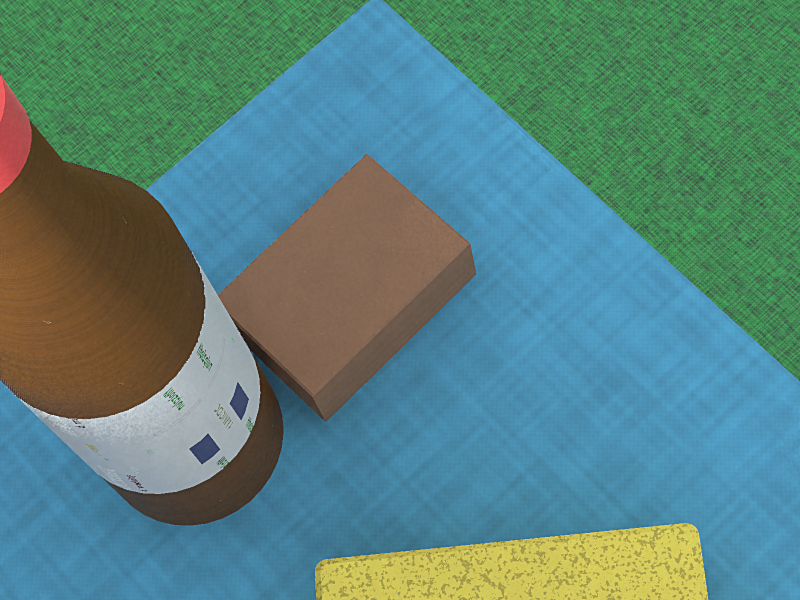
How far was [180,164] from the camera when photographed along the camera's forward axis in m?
0.600

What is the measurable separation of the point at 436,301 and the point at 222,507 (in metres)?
0.095

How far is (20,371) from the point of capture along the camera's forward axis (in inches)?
16.57

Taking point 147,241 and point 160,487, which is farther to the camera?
point 160,487

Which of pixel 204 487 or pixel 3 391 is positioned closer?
pixel 204 487

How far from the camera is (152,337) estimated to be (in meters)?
0.424

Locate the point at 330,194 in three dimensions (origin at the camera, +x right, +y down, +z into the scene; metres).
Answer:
(-0.022, -0.034, 0.557)

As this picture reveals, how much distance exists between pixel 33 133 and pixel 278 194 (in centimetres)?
22.6

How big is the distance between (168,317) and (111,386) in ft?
0.074

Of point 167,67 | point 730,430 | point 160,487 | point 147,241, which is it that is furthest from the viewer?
point 167,67

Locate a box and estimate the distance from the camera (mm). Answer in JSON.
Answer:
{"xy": [347, 286], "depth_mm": 545}

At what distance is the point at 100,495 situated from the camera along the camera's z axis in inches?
22.02

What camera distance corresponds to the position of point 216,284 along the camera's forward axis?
581mm

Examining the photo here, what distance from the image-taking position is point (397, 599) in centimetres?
50.5

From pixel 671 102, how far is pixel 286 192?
32.64 inches

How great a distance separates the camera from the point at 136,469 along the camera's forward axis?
1.607 ft

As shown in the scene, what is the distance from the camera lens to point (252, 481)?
542 millimetres

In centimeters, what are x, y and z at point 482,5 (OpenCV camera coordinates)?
(6.8, -24.3, 142.3)
